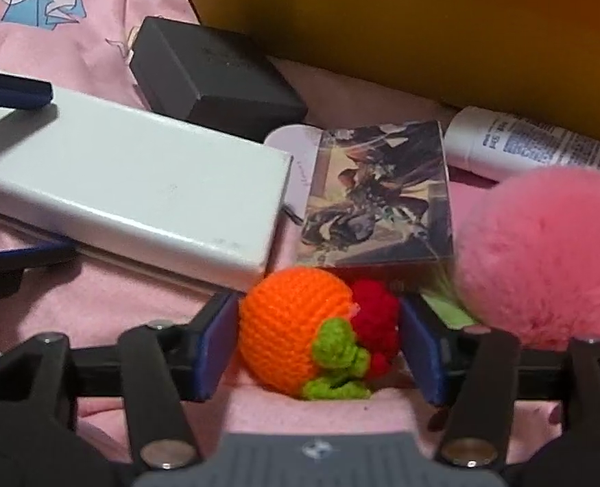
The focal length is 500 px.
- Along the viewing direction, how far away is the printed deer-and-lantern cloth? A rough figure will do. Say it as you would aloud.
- Can't see any printed deer-and-lantern cloth
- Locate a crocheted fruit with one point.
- x=308, y=333
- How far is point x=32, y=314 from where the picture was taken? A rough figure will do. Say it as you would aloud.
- Seventeen centimetres
